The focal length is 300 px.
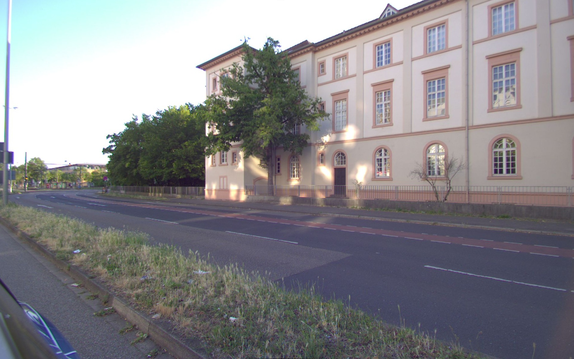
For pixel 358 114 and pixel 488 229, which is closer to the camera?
pixel 488 229

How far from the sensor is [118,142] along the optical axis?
42706 millimetres

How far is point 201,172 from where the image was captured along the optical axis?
33941 mm

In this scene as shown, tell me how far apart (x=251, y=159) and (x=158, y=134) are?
14543 millimetres

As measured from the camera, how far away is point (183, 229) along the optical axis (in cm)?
998

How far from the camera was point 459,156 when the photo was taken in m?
18.0

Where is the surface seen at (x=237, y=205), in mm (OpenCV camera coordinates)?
(-3362, 2003, 22337)

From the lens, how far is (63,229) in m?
7.97

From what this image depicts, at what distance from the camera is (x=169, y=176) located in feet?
111

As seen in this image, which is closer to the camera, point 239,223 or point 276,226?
point 276,226

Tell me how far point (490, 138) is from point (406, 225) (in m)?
9.36

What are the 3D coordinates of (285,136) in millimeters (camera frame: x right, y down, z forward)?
(193, -3193, 23491)

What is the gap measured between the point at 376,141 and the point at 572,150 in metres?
10.3

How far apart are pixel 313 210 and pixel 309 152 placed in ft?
27.1

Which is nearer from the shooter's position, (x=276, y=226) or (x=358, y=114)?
(x=276, y=226)

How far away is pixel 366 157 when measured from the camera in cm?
2210

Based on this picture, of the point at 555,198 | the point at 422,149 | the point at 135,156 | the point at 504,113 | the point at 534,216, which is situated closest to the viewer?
the point at 534,216

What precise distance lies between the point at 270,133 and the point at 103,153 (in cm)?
3628

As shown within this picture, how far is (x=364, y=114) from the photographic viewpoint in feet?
73.5

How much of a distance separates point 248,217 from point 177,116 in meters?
24.5

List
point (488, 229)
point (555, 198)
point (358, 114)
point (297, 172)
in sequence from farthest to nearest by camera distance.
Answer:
1. point (297, 172)
2. point (358, 114)
3. point (555, 198)
4. point (488, 229)

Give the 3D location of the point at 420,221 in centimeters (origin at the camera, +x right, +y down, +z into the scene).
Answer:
(588, 178, 1267)

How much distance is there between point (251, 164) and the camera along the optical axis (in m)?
25.9
